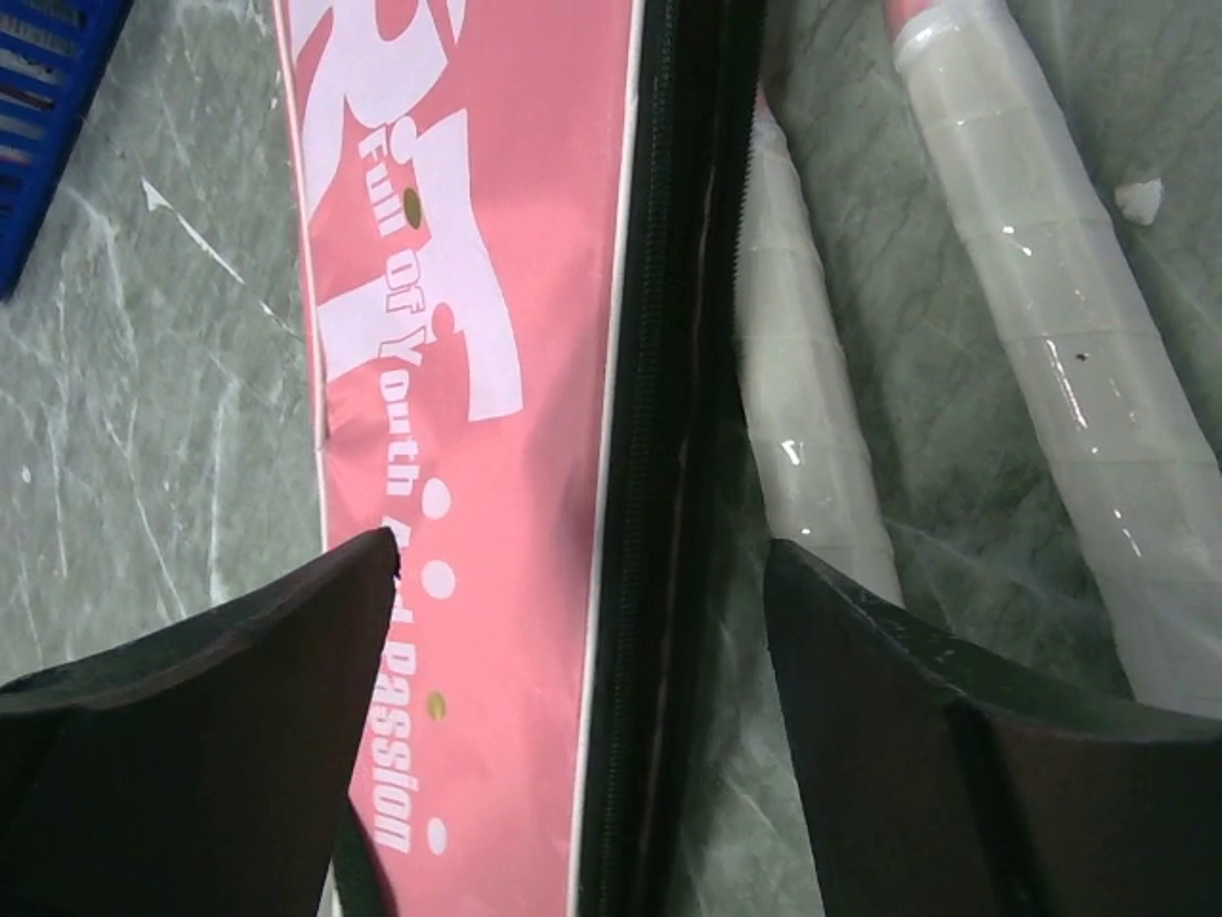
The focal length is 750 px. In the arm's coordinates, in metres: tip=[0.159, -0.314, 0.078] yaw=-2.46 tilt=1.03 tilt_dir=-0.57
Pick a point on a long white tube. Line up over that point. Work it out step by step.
Long white tube: pixel (1131, 457)
Spot straight below the gripper: (644, 547)
Error right in the picture: about 0.098 m
Error up in the picture: about 0.019 m
Picture right, in the arm's axes = (cos(yaw), sin(yaw)) = (cos(-2.46), sin(-2.46)) = (-0.777, -0.630)
Picture up, in the arm's axes = (-sin(yaw), cos(yaw)) = (0.630, -0.777)
Move = error right * picture right + error up * picture up = 0.098 * (-0.777, -0.630) + 0.019 * (0.630, -0.777) = (-0.064, -0.077) m
Target = tip + move = (0.159, -0.314) + (-0.064, -0.077) = (0.095, -0.391) m
Length of the move = sqrt((-0.064)^2 + (-0.077)^2) = 0.100 m
Lined up before moving (within 0.02 m)? 0.100 >= 0.02, so no
